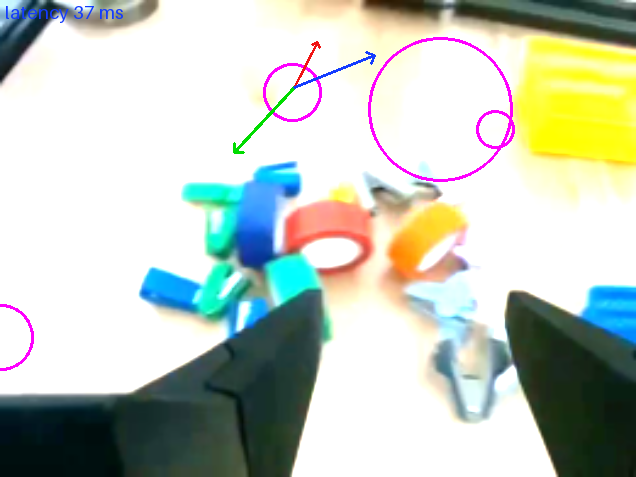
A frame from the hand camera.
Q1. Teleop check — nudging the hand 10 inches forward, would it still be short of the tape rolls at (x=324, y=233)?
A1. no

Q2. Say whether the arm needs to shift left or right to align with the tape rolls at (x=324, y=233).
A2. left

